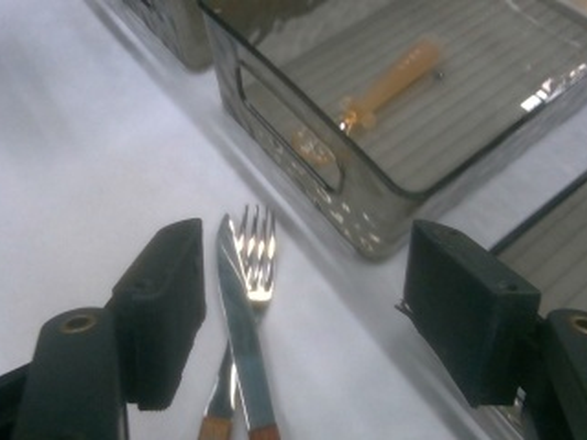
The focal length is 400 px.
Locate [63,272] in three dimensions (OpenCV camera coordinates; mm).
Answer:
(-128, 29, 213)

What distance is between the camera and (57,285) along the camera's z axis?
210 millimetres

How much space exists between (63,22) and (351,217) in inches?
11.05

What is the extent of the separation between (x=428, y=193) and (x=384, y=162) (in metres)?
0.099

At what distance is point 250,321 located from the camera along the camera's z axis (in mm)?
195

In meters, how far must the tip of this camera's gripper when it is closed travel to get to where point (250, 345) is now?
0.096

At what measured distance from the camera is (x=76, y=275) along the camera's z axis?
0.697 feet

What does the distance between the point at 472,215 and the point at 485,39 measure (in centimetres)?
14.5

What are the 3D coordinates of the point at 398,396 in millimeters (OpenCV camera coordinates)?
(49, 83, 190)

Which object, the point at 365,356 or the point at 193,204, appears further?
the point at 193,204

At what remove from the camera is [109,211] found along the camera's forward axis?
0.756ft

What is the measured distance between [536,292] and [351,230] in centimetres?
14.0

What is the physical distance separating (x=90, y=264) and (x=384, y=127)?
195 mm

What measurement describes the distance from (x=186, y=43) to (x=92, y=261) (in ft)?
0.496

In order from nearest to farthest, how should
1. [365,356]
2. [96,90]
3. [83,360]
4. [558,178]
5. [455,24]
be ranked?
[83,360] < [365,356] < [558,178] < [96,90] < [455,24]

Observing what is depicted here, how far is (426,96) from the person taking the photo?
270 millimetres

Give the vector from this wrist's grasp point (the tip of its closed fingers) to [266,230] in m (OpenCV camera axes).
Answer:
(-0.017, -0.001, 0.114)

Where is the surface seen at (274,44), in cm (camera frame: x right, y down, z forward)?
(-1.3, -11.5, 26.1)

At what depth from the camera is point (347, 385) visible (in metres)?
0.192

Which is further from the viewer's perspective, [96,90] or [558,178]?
[96,90]

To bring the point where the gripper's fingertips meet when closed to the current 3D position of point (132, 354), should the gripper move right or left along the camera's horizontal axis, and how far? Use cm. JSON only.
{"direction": "left", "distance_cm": 3.0}

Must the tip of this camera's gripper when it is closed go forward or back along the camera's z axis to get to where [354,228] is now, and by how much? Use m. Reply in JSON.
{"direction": "forward", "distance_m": 0.089}

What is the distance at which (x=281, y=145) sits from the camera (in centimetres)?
21.7

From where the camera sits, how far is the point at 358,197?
17.8cm

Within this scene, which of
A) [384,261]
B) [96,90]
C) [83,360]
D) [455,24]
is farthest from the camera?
[455,24]

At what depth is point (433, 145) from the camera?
25.2 cm
